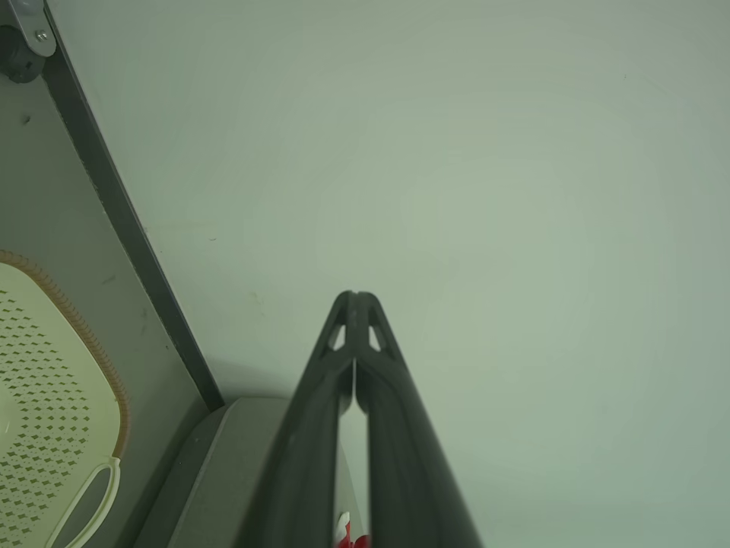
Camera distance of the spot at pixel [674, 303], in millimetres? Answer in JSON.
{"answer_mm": 622}
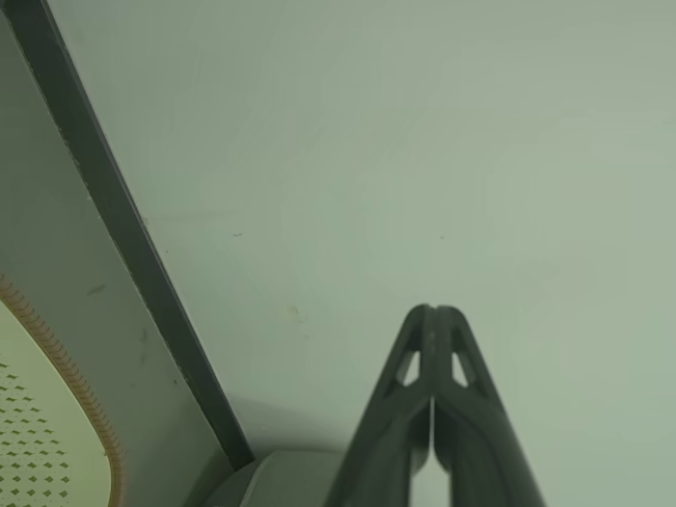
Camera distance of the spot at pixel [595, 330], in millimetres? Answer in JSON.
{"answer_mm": 609}
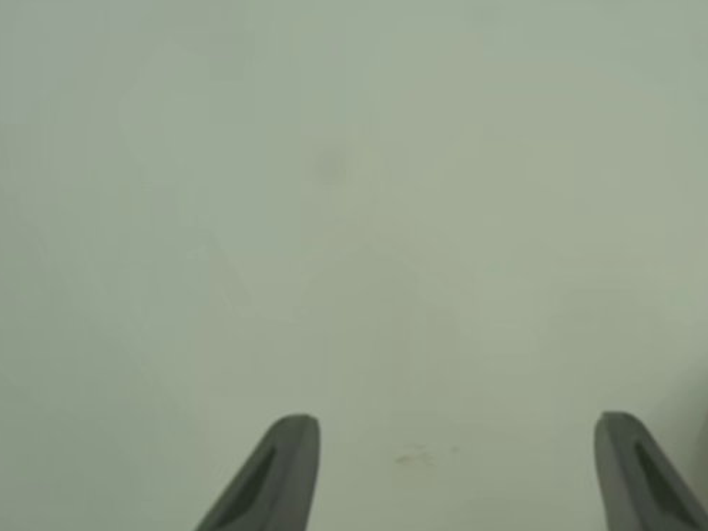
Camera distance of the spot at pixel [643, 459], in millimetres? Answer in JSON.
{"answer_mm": 85}
